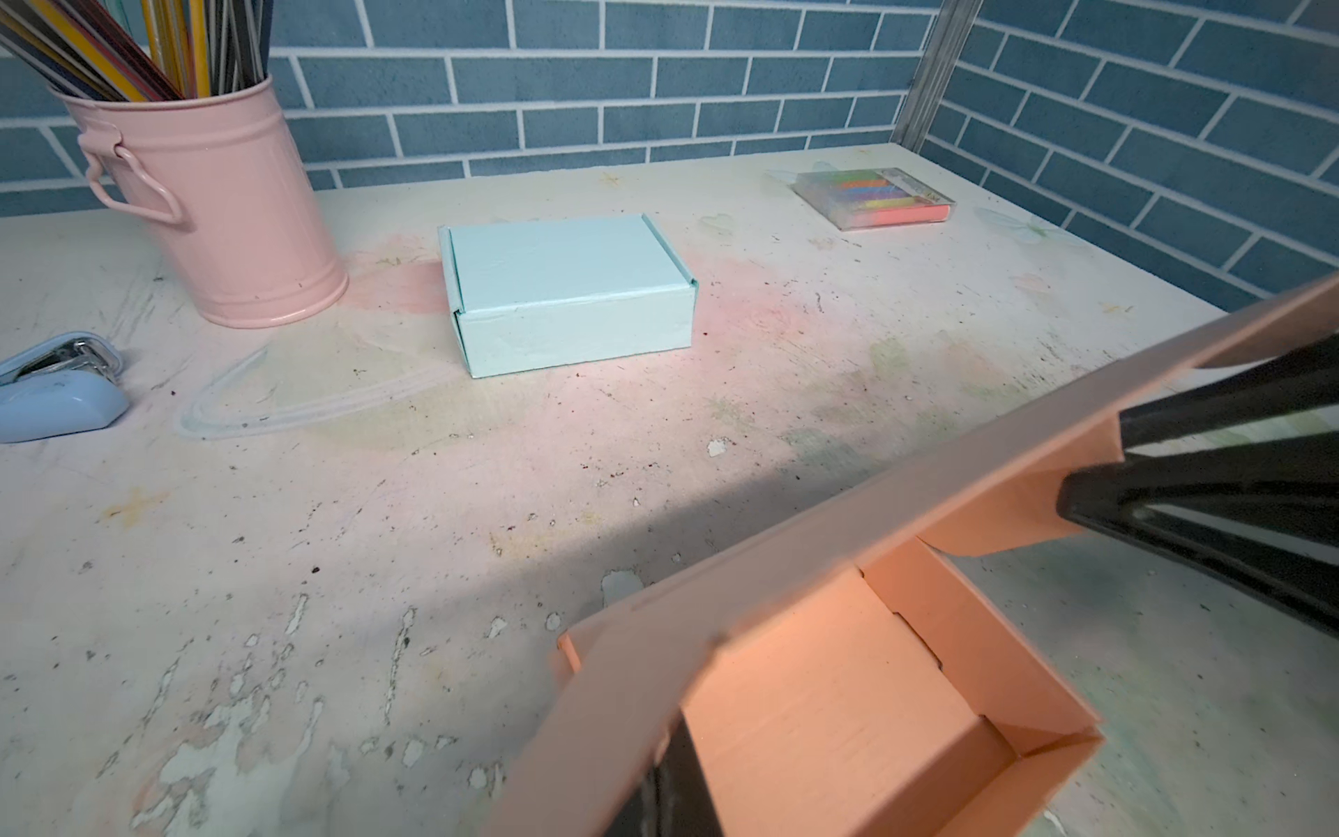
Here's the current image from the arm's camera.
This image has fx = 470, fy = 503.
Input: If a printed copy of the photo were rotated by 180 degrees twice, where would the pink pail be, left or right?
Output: left
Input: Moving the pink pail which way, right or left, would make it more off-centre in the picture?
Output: left
